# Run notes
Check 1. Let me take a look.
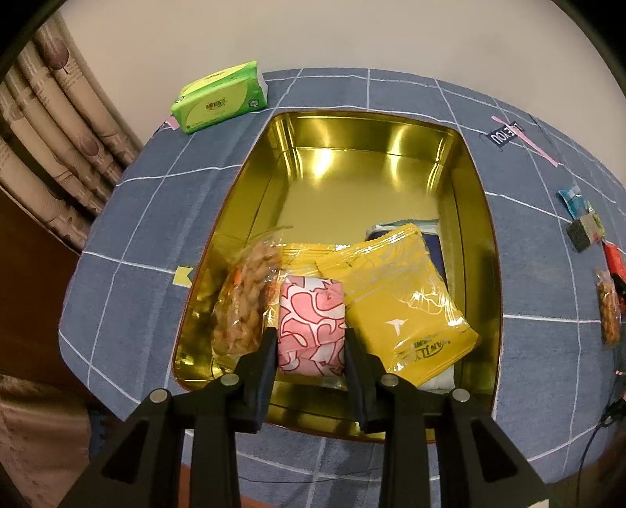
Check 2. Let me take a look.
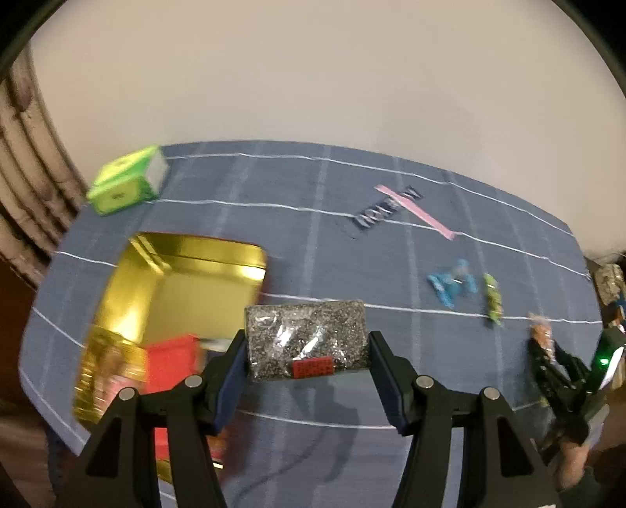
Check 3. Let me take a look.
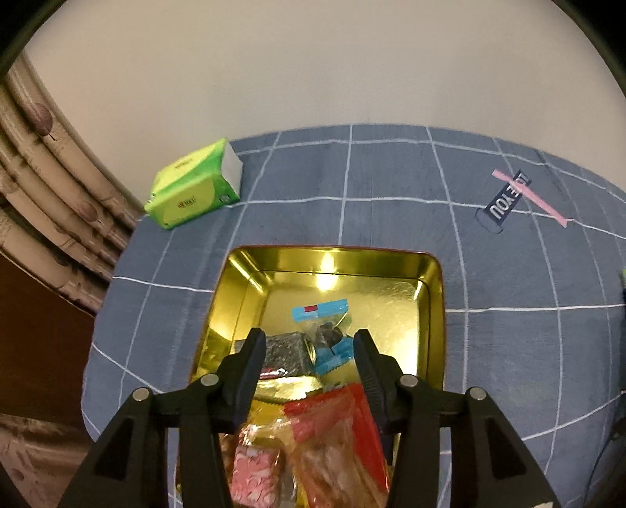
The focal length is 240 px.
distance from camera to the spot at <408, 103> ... 28 cm
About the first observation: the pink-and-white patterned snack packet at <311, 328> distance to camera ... 10 cm
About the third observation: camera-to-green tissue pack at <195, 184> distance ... 26 cm
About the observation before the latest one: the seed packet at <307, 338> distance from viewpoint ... 10 cm
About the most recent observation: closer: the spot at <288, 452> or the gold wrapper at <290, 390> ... The spot at <288, 452>
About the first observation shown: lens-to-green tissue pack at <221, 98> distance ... 25 cm
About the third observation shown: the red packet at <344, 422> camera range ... 12 cm
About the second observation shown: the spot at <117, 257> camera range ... 27 cm
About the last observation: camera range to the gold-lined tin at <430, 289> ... 18 cm
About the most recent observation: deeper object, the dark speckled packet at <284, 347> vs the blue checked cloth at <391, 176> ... The blue checked cloth
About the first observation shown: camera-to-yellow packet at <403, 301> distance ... 12 cm
